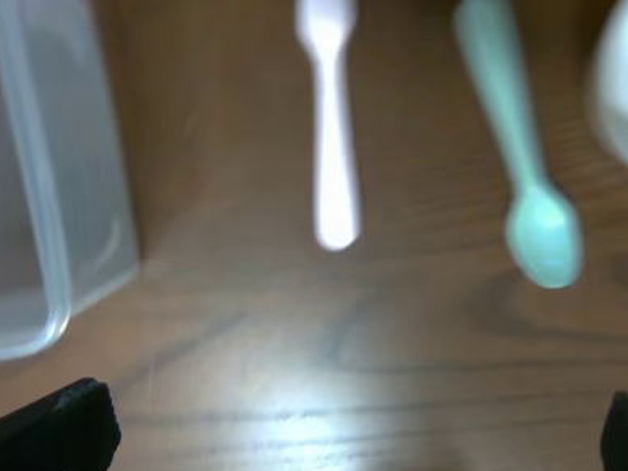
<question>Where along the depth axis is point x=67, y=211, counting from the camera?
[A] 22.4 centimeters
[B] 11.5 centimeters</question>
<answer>A</answer>
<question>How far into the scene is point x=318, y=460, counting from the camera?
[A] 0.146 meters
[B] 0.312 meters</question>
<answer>B</answer>
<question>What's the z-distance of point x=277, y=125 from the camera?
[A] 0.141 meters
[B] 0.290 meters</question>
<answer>B</answer>
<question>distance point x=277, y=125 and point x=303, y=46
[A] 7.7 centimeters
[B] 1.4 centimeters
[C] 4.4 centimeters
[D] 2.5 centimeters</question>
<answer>C</answer>
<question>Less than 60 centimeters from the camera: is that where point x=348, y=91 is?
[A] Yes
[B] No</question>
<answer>A</answer>
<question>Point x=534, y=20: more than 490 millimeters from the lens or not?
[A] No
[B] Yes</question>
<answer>A</answer>
